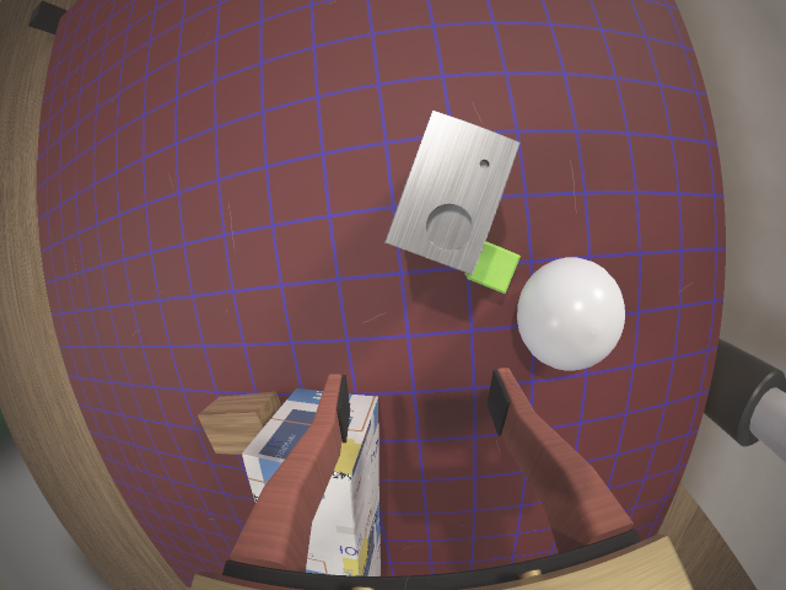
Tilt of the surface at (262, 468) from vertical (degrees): 90
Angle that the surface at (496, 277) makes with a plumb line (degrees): 90
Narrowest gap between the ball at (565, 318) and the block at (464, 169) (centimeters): 3.9
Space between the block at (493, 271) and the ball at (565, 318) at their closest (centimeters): 0.9
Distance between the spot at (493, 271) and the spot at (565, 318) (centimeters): 5.3
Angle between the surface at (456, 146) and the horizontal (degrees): 0
